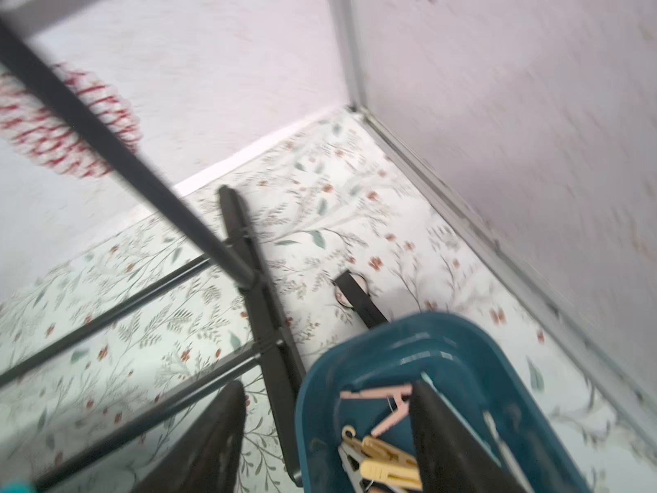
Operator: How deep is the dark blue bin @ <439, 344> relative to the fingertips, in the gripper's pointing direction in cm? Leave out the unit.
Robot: 13.2
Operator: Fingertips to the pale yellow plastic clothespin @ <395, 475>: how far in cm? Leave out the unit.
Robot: 17.6
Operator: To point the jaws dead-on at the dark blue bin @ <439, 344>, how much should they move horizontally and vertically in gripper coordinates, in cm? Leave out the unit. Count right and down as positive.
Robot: (10.5, 11.2)
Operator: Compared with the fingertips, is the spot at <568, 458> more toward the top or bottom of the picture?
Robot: bottom
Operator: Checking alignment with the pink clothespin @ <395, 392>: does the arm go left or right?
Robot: right
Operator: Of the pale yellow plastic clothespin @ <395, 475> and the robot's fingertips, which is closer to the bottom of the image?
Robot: the pale yellow plastic clothespin @ <395, 475>
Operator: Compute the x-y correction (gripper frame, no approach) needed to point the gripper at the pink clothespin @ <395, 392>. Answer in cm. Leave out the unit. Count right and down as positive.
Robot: (6.0, 13.9)
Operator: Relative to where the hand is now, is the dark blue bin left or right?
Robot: right
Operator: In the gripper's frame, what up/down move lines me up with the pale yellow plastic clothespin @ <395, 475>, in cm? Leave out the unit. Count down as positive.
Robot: 16.0
